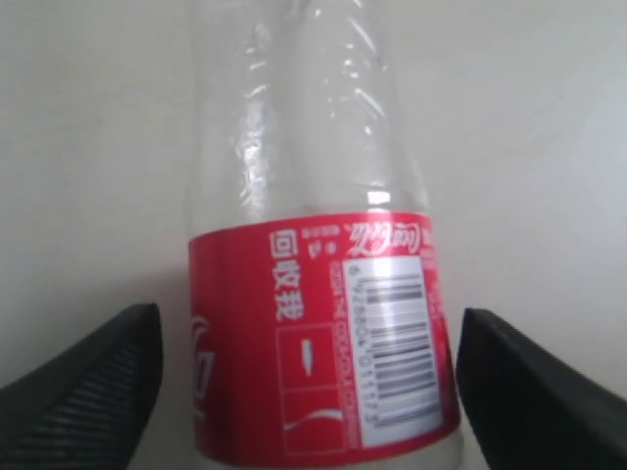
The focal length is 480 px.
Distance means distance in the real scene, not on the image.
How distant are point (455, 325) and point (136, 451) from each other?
0.349ft

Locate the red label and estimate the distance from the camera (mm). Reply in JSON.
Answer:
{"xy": [314, 334], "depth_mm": 93}

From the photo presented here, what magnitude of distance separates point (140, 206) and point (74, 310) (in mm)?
36

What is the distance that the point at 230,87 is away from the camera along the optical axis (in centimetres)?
16.7

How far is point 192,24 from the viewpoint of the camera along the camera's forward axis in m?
0.17

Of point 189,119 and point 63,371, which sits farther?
point 189,119

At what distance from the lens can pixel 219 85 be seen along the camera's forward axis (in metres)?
0.17

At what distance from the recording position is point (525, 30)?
19.1 centimetres

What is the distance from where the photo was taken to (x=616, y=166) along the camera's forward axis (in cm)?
18.6

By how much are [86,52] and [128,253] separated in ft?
0.23

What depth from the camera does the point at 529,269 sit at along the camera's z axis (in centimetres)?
17.2

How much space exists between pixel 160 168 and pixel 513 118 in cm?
13.0

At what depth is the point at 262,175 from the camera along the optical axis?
0.16 meters

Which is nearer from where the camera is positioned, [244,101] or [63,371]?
[63,371]

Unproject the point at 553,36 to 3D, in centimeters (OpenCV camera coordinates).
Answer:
(9.5, -7.0, 19.3)

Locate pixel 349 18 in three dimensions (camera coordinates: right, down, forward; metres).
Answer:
(0.014, -0.072, 0.179)

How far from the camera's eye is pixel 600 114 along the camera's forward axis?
19.0 centimetres

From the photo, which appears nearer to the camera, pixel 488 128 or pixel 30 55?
pixel 30 55
